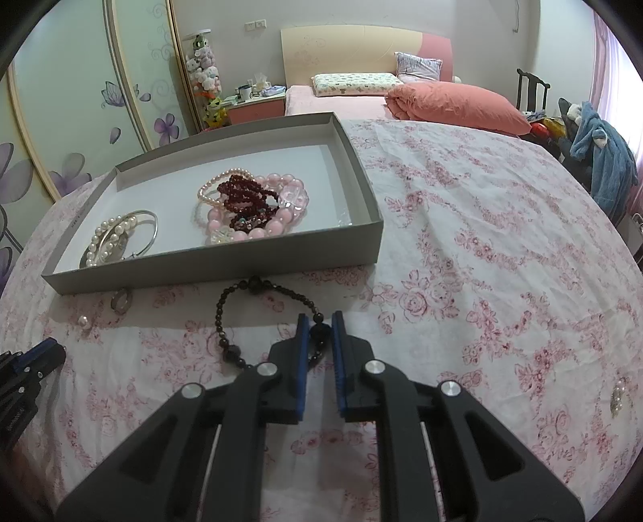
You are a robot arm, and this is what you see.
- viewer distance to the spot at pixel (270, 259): 138 mm.
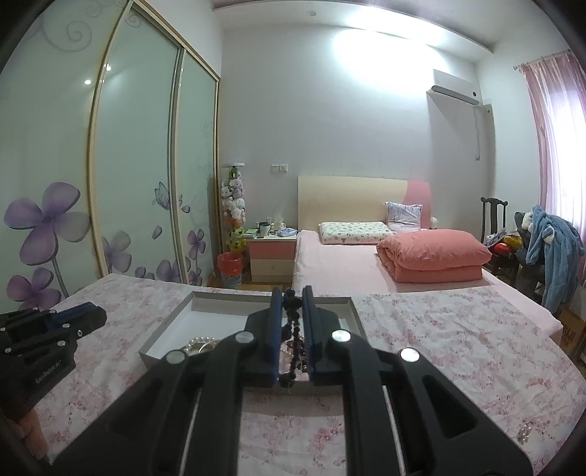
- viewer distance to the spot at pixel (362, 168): 2241 mm.
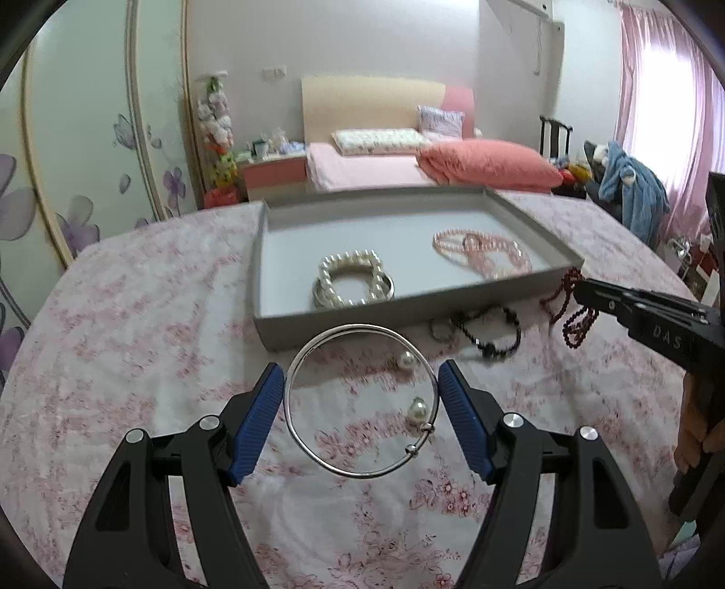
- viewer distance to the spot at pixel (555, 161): 1865 mm.
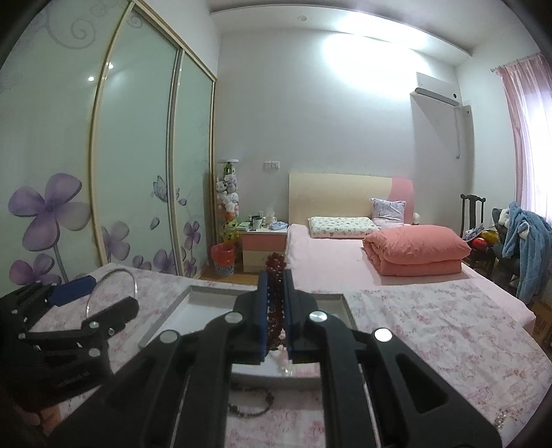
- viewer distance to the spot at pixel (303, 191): 2267 mm.
